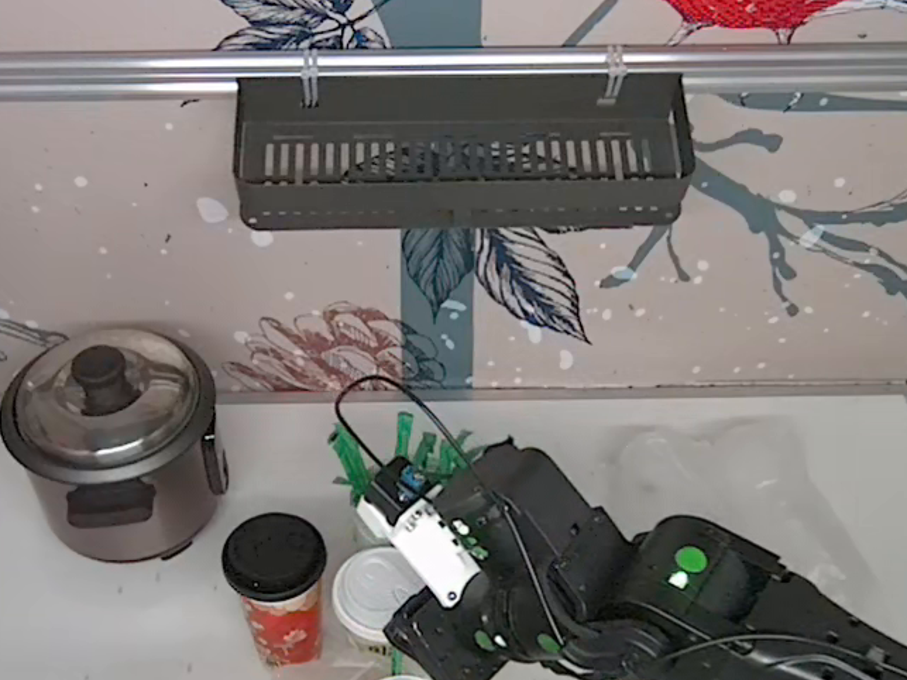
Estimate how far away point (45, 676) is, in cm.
101.4
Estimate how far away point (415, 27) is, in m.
0.957
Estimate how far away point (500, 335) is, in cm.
123.3
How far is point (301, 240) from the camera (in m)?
1.134
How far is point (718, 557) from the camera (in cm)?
51.0
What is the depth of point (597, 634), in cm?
51.3
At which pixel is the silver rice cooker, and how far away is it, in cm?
(116, 446), 93.6 cm
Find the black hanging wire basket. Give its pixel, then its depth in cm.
(481, 151), 108.1 cm
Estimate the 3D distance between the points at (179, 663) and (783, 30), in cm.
83.4
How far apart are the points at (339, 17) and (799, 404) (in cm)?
71.0
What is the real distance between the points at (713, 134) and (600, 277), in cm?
19.9
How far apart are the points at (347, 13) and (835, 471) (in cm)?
71.8
